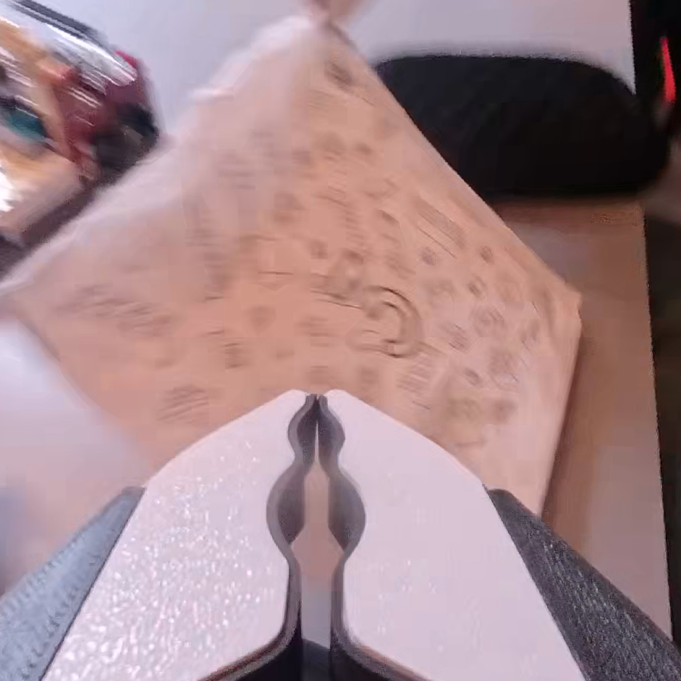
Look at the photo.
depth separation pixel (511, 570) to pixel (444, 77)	30cm.
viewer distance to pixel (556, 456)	24cm.
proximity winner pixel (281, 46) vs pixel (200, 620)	Pixel (200, 620).
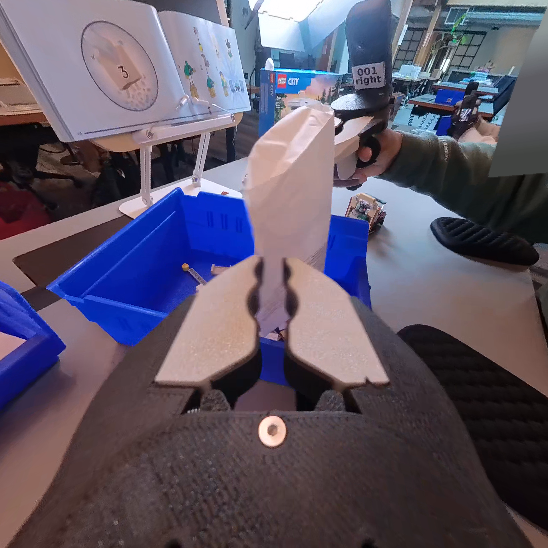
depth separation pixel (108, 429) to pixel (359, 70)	23cm.
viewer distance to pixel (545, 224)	33cm.
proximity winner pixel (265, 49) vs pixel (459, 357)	Pixel (459, 357).
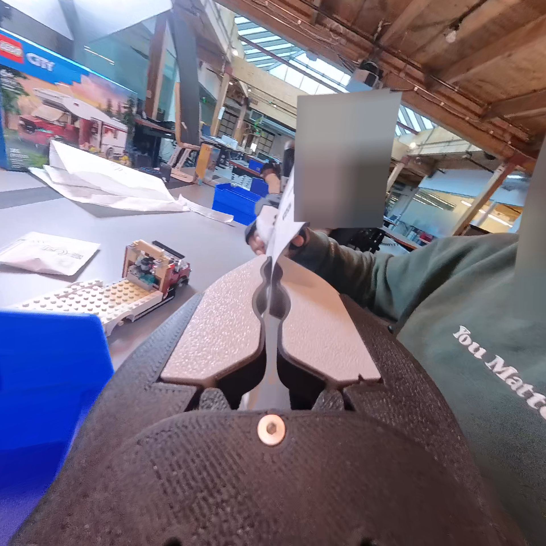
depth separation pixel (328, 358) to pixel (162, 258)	20cm.
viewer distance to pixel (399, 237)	337cm.
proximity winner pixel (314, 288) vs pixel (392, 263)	Pixel (314, 288).
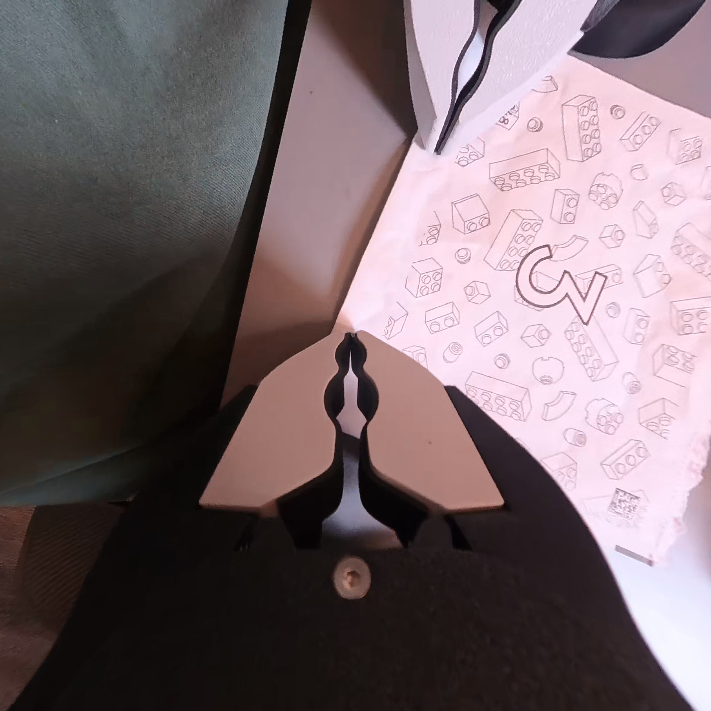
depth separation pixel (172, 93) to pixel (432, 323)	4cm.
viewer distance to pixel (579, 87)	15cm.
